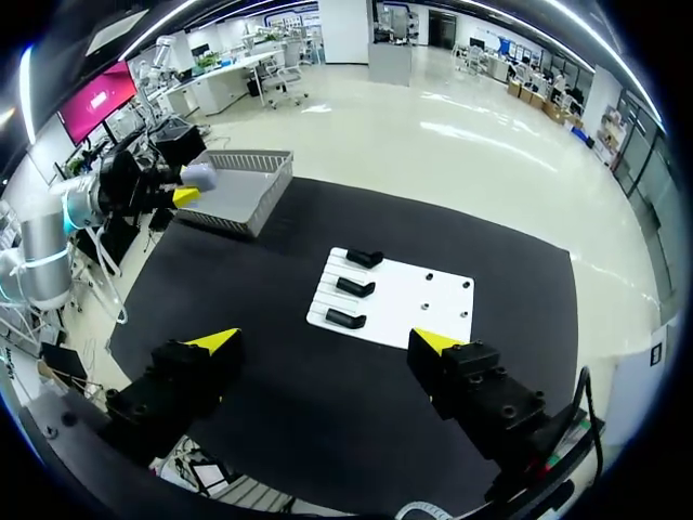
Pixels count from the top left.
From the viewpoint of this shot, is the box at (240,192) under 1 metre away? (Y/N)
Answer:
Y
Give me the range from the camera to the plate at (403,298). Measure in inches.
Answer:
about 15.5 inches
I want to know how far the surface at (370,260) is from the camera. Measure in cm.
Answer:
about 41.0 centimetres
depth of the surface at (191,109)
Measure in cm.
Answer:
about 305.2 centimetres
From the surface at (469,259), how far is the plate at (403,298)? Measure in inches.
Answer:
about 7.0 inches
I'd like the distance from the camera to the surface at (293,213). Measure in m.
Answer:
about 0.521 metres
